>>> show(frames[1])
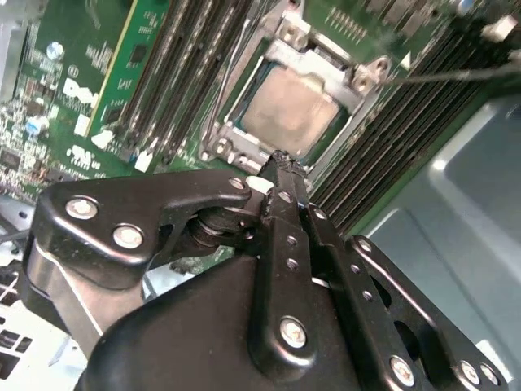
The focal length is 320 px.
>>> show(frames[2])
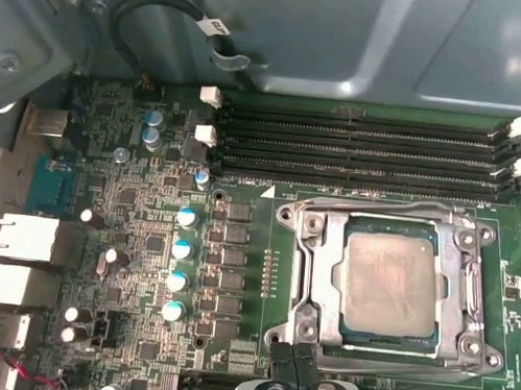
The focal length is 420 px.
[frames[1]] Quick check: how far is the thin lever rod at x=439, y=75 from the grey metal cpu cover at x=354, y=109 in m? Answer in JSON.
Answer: {"value_m": 0.048}
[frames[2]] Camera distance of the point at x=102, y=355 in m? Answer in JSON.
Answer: {"value_m": 0.173}
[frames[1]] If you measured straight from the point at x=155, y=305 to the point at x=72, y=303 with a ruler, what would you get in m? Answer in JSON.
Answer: {"value_m": 0.017}
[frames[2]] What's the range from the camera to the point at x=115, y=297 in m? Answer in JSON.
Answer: {"value_m": 0.180}
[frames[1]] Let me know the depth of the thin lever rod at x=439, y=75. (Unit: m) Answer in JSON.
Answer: {"value_m": 0.170}
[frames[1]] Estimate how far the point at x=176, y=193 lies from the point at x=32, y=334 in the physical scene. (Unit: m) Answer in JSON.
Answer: {"value_m": 0.203}
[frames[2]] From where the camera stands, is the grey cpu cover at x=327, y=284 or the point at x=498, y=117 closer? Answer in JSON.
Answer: {"value": "grey cpu cover at x=327, y=284"}
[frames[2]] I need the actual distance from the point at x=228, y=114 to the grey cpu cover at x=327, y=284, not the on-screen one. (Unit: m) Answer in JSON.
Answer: {"value_m": 0.090}
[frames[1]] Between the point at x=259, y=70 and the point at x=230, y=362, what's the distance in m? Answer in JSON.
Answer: {"value_m": 0.145}
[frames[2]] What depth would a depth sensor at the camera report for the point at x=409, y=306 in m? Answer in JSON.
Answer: {"value_m": 0.174}
